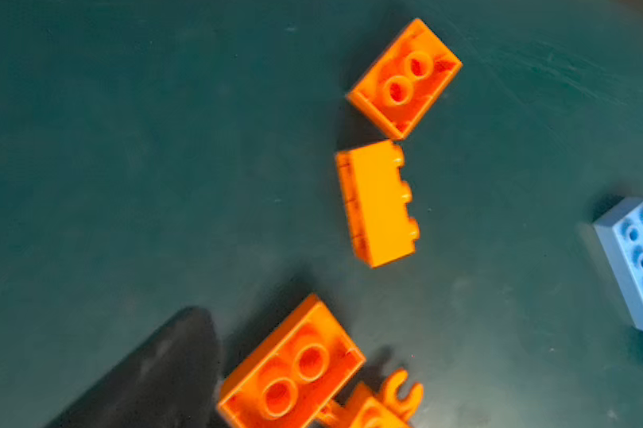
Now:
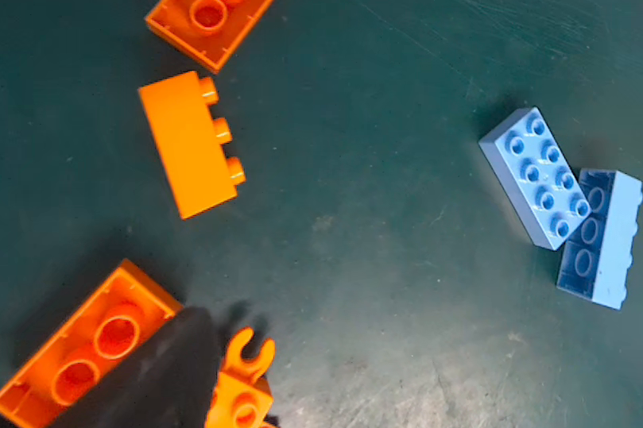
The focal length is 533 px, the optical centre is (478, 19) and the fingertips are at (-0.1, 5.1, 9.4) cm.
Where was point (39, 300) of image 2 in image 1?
[245, 320]
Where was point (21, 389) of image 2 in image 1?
[236, 397]
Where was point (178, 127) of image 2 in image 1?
[376, 186]
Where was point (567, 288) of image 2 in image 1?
out of view
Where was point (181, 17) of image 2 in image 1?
[378, 91]
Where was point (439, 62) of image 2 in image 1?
[565, 147]
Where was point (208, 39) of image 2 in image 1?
[397, 111]
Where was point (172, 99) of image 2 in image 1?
[373, 162]
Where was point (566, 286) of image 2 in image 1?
out of view
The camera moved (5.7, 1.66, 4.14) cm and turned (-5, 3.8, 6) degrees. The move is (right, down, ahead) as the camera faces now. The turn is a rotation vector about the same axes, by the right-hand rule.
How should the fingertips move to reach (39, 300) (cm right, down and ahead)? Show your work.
Same point in image 1: (245, 320)
Lens distortion: small
Without the rotation = (245, 320) rotated by (5, -3.8, -6) degrees = (244, 293)
Disparity in x = 244 − 39 = 205 px
Pixels from centre = 244 − 478 = -234 px
Depth = (focal length × move right − pixels from centre × move ahead) ÷ disparity = (533 × 5.7 − (-234) × 4.14) ÷ 205 = (3038.1 − (-968.76)) ÷ 205 = 4006.86 ÷ 205 = 19.5 cm
Right of the camera ≈ -16.1 cm
Down from the camera ≈ 9.6 cm
Offset = (right, down, depth) − fingertips = (-16.1, 9.6, 19.5) − (-0.1, 5.1, 9.4) = (-16.0, 4.5, 10.1) cm
If I closed now, would that point be between the fingertips? no
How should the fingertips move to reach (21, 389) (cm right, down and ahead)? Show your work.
Same point in image 1: (236, 397)
Lens distortion: small
Without the rotation = (236, 397) rotated by (5, -3.8, -6) degrees = (246, 365)
Disparity in x = 246 − 21 = 225 px
Pixels from centre = 246 − 478 = -232 px
Depth = (focal length × move right − pixels from centre × move ahead) ÷ disparity = (533 × 5.7 − (-232) × 4.14) ÷ 225 = (3038.1 − (-960.48)) ÷ 225 = 3998.58 ÷ 225 = 17.8 cm
Right of the camera ≈ -15.3 cm
Down from the camera ≈ 11.5 cm
Offset = (right, down, depth) − fingertips = (-15.3, 11.5, 17.8) − (-0.1, 5.1, 9.4) = (-15.2, 6.4, 8.4) cm
If I closed now, would that point be between the fingertips? no
